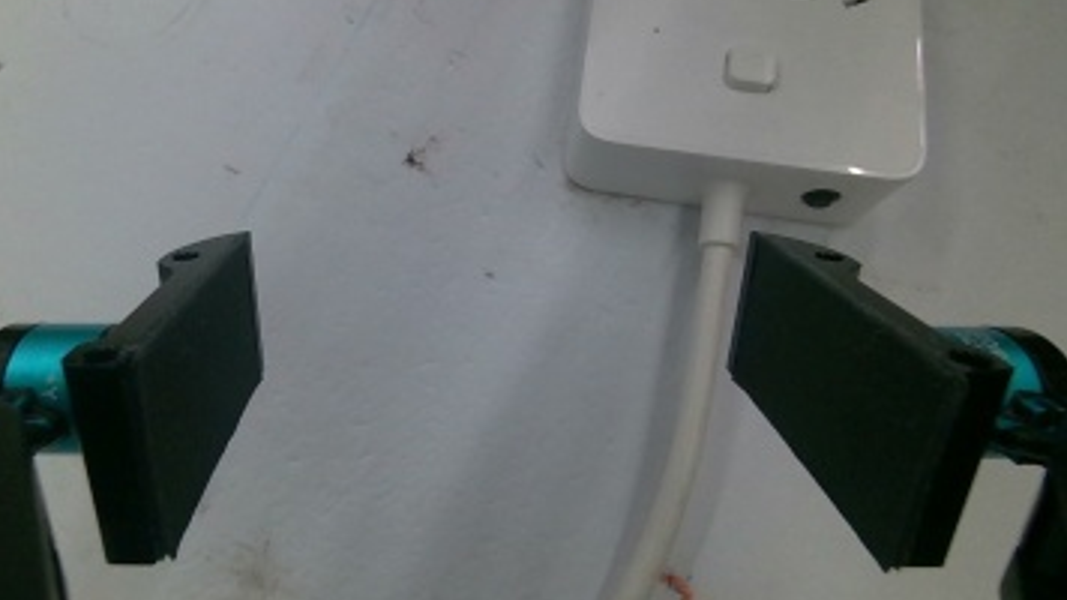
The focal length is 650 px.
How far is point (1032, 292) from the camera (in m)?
0.176
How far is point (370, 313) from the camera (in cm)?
18.8
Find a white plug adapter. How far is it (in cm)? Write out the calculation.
Pixel: (753, 64)
Opposite edges: (585, 63), (918, 63)
Size in the image = 918 - 585 = 333 px
Physical size ~ 8.6 cm
Depth = focal length * physical size / size in the image = 650 * 8.6 / 333 = 16.8 cm
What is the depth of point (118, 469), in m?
0.072
